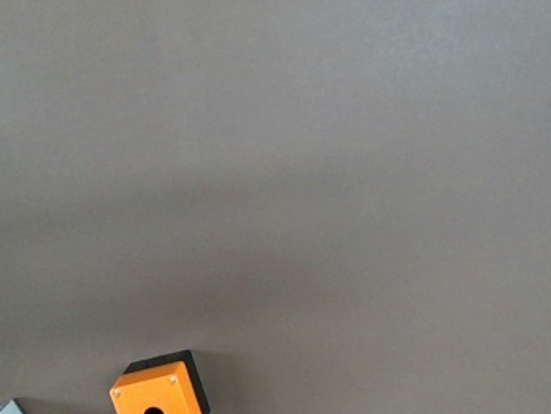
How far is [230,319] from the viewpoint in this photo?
672mm

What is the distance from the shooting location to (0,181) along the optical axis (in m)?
0.67

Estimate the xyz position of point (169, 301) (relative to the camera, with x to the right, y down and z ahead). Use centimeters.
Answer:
(-11.1, 10.0, 67.4)

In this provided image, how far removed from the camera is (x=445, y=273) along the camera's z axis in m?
0.64

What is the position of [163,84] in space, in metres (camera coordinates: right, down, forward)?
(-0.109, -0.119, 0.633)

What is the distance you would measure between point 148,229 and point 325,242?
183mm

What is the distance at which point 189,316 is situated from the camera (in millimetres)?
675

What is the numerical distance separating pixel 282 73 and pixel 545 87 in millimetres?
250

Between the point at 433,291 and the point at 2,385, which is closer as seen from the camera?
the point at 433,291

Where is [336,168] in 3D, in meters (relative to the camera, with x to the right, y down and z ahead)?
(0.062, -0.038, 0.630)

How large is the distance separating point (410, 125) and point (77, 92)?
33.0 cm

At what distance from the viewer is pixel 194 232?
65.7cm

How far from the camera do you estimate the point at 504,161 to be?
0.61m

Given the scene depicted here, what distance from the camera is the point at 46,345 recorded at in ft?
2.29

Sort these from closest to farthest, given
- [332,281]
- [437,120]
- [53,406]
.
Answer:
[437,120] → [332,281] → [53,406]

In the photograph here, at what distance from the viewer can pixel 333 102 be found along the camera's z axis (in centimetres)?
61.8

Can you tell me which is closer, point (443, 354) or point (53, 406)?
point (443, 354)

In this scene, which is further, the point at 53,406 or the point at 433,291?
the point at 53,406

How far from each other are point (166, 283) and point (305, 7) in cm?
31.1

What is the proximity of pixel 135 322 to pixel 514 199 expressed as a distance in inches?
16.25

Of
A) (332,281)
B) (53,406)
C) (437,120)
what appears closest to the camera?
(437,120)

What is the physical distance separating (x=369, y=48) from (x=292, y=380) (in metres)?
0.35

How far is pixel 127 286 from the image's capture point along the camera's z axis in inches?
26.63
